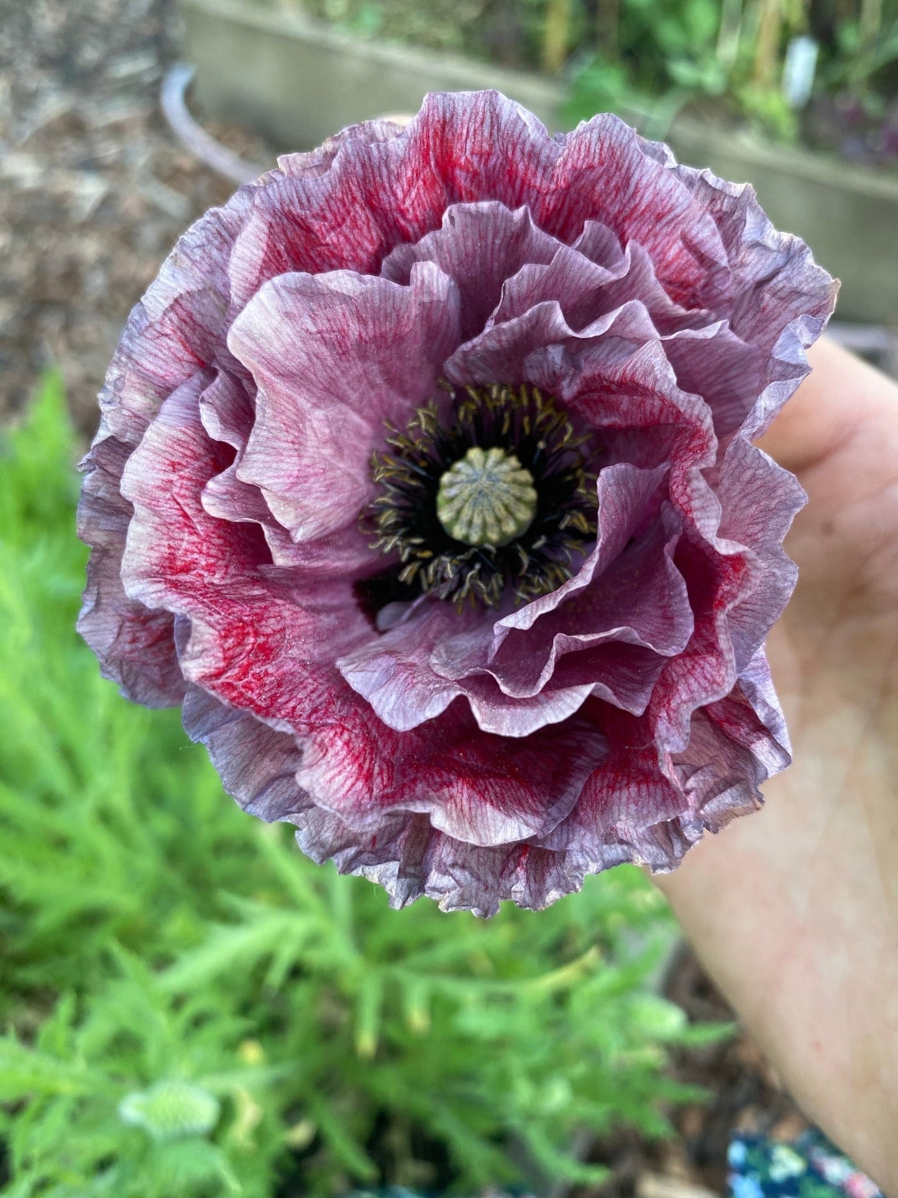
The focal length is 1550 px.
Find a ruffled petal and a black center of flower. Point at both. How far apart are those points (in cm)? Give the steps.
Ruffled petal: pixel (337, 385), depth ≈ 17.1 cm
Black center of flower: pixel (481, 498), depth ≈ 18.2 cm
Offset in the image plane ≈ 2.0 cm
Depth offset = 18.2 − 17.1 = 1.1 cm
Distance = √(offset in the image plane² + depth offset²) = √(2.0² + 1.1²) = 2.3 cm
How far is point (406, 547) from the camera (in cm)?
18.6
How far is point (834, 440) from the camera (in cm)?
20.3
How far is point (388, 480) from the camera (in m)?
0.186
